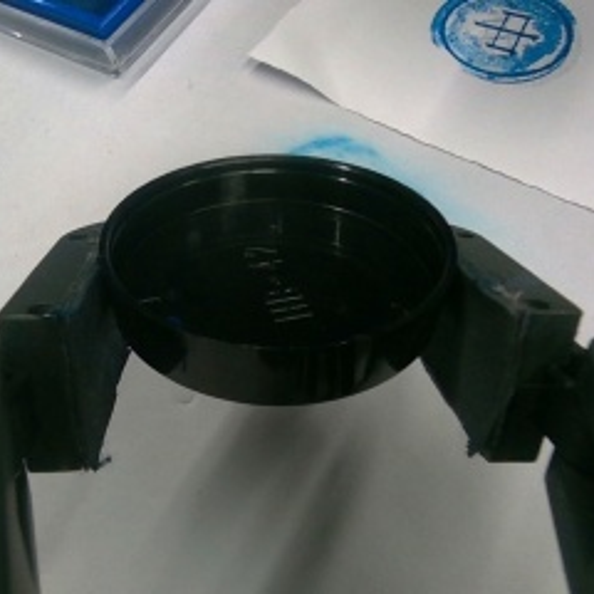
The breadth of the round black plastic cap at (278, 278) is about 4.9 cm.
In camera coordinates, the round black plastic cap at (278, 278) has a depth of 9.0 cm.
